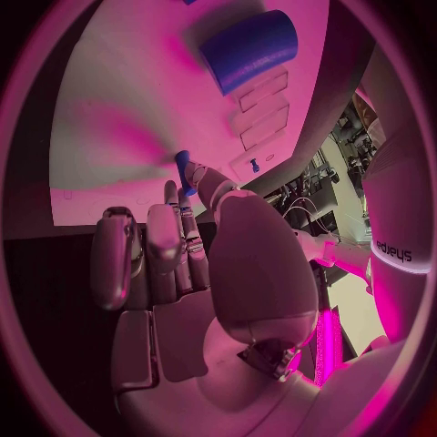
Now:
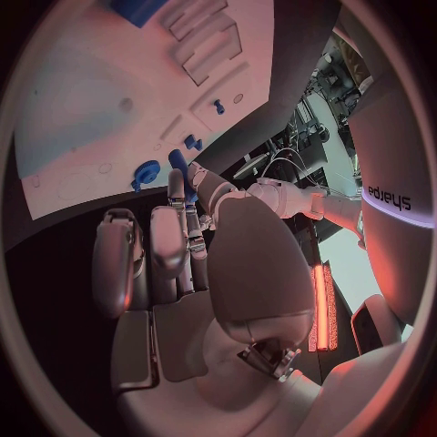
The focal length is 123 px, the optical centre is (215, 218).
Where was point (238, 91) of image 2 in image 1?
[271, 152]
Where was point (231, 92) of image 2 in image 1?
[266, 153]
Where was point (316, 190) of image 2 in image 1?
[328, 239]
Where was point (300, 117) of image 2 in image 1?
[313, 162]
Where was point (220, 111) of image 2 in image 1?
[256, 170]
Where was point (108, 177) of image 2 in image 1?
[142, 208]
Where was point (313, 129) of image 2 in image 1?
[324, 173]
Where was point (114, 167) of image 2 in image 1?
[150, 201]
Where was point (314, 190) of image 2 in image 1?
[326, 239]
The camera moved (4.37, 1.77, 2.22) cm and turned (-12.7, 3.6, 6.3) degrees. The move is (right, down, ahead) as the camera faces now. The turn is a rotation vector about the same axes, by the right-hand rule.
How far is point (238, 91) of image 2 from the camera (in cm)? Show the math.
Same point in image 1: (271, 152)
Lens distortion: too large to triangulate
Depth by eye ≈ 17.2 cm
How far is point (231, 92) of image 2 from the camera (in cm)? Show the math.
Same point in image 1: (266, 153)
Lens distortion: too large to triangulate
Depth by eye ≈ 16.7 cm
